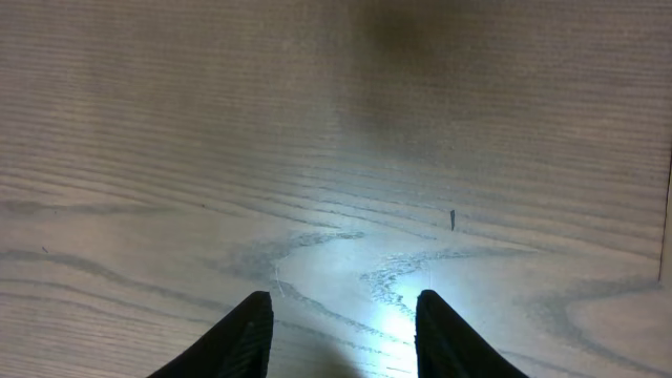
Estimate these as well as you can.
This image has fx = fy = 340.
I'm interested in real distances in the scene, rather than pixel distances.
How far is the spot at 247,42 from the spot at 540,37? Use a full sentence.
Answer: The spot at 247,42 and the spot at 540,37 are 179 mm apart.
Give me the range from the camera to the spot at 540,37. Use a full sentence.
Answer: The range from the camera to the spot at 540,37 is 197 mm.
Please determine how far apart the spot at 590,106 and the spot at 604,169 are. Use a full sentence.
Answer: The distance from the spot at 590,106 to the spot at 604,169 is 39 mm.
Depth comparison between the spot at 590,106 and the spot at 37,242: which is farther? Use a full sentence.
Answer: Of the two, the spot at 590,106 and the spot at 37,242, the farther is the spot at 37,242.
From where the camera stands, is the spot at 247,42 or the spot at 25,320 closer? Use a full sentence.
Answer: Of the spot at 247,42 and the spot at 25,320, the lower depth value goes to the spot at 247,42.
